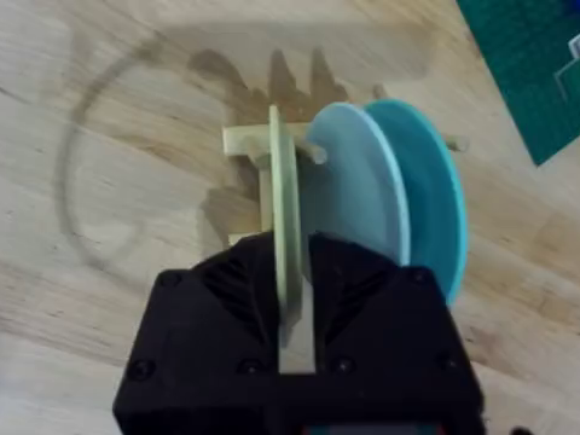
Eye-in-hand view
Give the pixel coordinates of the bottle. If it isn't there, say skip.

skip

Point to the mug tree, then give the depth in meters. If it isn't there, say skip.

skip

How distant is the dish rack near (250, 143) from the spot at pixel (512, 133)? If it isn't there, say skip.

Approximately 0.182 metres

